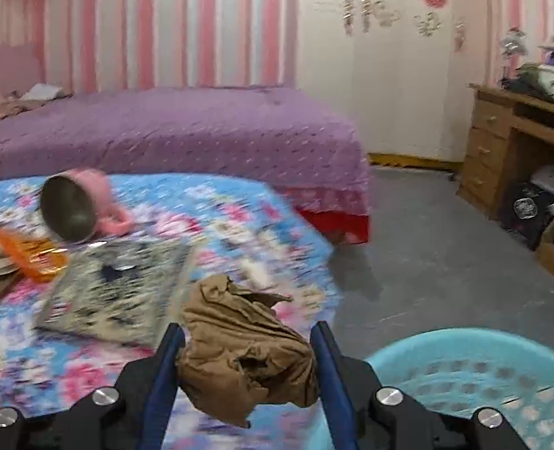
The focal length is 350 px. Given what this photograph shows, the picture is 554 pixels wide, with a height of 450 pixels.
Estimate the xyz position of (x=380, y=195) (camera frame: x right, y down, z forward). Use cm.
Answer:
(59.8, -17.1, 196.8)

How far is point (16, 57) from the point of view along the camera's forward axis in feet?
6.71

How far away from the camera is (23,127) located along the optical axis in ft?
3.78

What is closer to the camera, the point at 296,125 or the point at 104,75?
the point at 296,125

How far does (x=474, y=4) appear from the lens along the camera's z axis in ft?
6.68

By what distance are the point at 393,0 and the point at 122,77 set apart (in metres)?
2.24

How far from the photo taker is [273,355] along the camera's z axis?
97 mm

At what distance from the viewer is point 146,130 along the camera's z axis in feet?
3.26

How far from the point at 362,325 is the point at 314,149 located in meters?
0.53

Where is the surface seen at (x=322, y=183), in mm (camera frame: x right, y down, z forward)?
(140, -125, 1056)

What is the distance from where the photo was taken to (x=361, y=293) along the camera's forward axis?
1116 mm

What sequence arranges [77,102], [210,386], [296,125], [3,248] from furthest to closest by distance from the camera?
[77,102] → [296,125] → [3,248] → [210,386]

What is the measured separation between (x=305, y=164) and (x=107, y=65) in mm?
2449

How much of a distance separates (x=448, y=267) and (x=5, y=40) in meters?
3.42

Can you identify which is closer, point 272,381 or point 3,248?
point 272,381

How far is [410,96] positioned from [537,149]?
41.31 inches

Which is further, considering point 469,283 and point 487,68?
point 487,68

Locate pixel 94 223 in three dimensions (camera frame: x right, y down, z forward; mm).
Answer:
(-184, -3, 323)

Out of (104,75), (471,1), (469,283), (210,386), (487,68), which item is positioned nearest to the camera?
(210,386)

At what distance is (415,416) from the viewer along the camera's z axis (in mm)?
66

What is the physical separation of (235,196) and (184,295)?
0.21 m

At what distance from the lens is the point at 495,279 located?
4.018 feet

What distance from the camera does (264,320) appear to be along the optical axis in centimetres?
11.0
